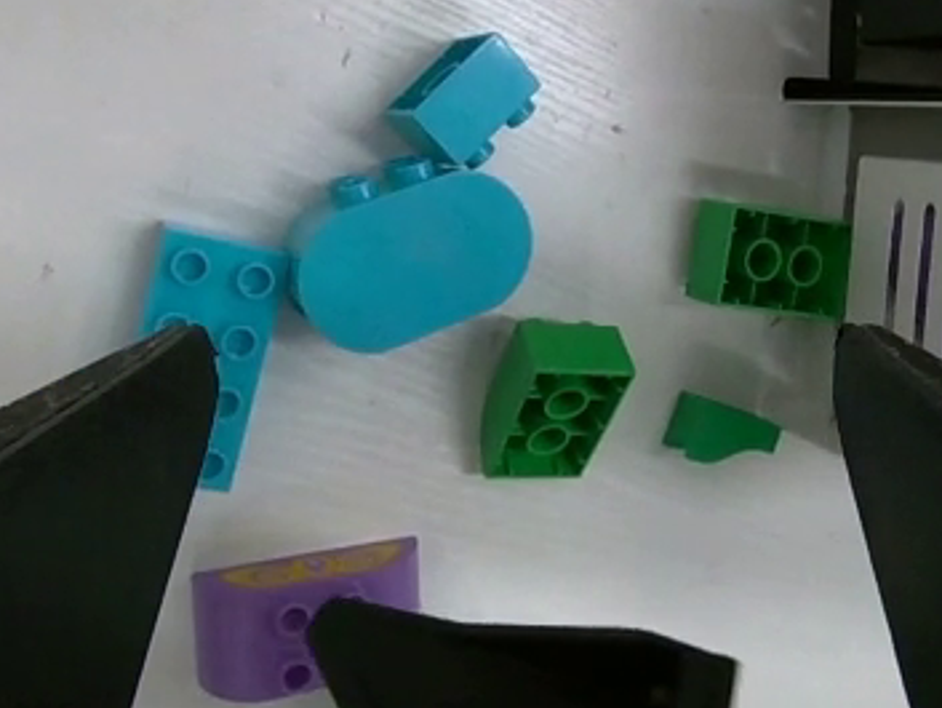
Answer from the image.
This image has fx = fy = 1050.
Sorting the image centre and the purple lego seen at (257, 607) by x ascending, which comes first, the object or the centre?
the object

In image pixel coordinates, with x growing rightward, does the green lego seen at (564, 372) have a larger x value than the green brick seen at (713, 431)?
no

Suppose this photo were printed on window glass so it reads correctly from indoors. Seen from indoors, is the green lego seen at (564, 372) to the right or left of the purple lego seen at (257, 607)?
right

